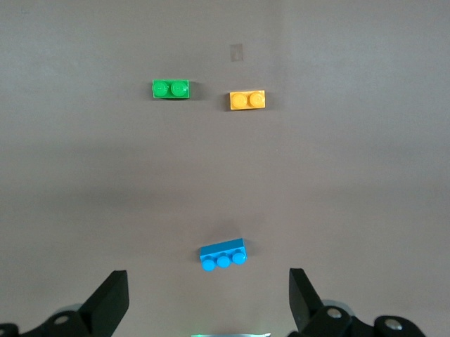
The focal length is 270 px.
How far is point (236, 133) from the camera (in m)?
0.543
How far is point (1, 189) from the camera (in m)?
0.547
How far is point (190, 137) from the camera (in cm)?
54.1
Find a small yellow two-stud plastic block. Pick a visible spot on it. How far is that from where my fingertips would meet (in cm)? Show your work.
Where the fingertips would meet: at (210, 274), depth ≈ 16.4 cm
Small yellow two-stud plastic block: at (241, 100), depth ≈ 48.1 cm
Forward = object depth - fingertip depth = 48.1 - 16.4 = 31.7 cm
Right of the fingertips ≈ 3.6 cm
Down from the fingertips ≈ -18.9 cm
Straight-line distance = √(forward² + right² + down²) = √(31.7² + 3.6² + (-18.9)²) = 37.1 cm
